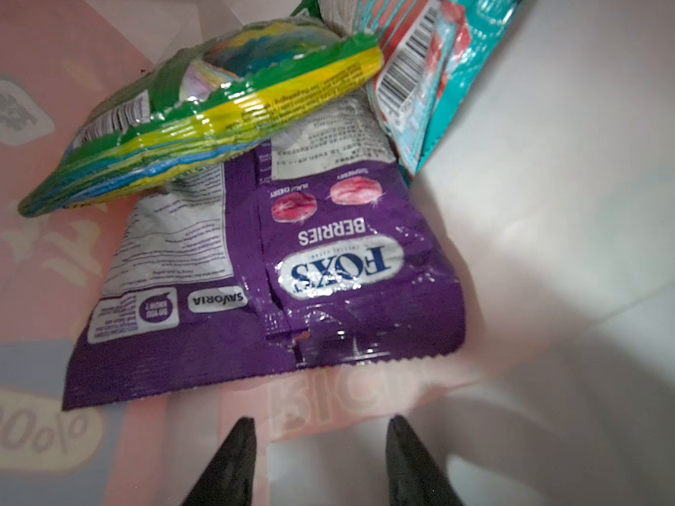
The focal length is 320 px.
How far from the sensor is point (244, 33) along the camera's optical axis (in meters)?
0.125

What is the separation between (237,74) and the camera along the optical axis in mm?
111

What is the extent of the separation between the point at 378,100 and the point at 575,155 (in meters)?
0.069

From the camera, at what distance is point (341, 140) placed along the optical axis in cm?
13.3

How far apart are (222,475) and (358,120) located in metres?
0.122

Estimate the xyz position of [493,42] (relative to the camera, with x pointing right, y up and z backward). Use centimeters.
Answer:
(4.3, 5.4, -9.1)

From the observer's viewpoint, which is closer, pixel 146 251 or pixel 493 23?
pixel 493 23

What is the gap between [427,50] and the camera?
0.106 metres

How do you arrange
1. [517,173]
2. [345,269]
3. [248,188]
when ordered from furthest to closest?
[248,188] > [345,269] > [517,173]

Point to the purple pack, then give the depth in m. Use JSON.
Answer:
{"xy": [311, 290], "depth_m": 0.122}

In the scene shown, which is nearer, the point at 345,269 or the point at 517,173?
the point at 517,173

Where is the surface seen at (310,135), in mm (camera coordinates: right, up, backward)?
(-12, 47, -136)

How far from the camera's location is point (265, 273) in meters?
0.129

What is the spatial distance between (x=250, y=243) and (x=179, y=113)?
52 mm

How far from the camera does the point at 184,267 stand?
5.52 inches

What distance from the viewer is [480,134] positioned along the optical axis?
112 mm

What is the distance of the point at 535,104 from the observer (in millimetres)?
95

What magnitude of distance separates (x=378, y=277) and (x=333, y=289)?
0.017m
